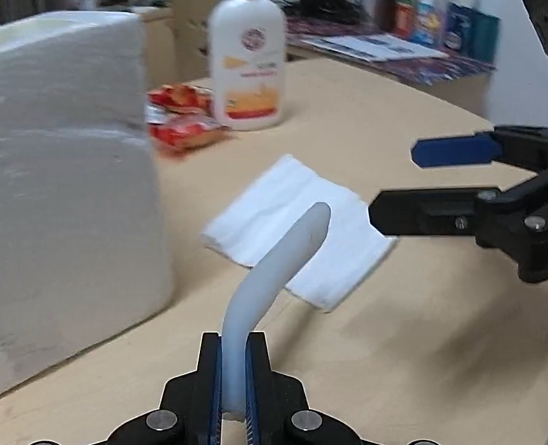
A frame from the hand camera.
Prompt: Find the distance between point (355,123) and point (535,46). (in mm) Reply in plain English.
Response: approx 859 mm

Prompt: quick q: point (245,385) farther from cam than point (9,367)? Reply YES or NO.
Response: NO.

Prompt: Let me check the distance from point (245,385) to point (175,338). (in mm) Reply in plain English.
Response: Somewhere around 109 mm.

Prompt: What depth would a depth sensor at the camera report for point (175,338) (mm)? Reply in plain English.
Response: Somewhere near 201 mm.

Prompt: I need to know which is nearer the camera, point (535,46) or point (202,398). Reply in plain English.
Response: Point (202,398) is in front.

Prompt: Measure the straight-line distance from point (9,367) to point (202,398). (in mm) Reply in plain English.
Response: About 133 mm apart.

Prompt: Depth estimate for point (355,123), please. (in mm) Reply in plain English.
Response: Point (355,123) sits about 450 mm away.

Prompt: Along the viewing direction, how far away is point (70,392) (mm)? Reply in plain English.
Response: It's about 165 mm away.

